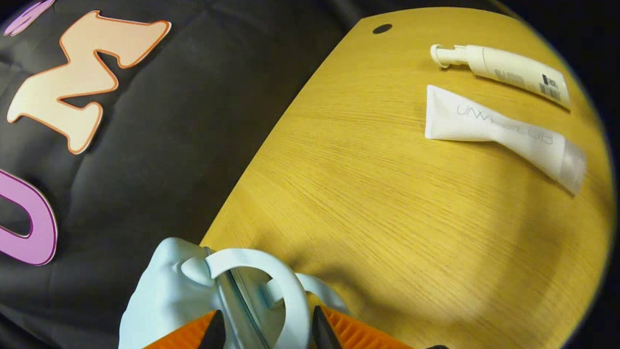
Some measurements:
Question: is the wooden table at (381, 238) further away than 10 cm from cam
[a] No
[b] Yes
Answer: [b]

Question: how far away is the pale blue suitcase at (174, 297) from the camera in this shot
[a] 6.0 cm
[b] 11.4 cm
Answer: [b]

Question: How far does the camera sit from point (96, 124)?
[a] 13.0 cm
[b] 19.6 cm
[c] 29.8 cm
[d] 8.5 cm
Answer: [c]

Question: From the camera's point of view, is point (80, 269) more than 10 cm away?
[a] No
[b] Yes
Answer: [b]

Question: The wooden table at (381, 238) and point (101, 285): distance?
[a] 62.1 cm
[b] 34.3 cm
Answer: [a]

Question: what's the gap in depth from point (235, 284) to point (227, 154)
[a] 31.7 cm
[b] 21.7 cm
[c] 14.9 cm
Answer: [a]

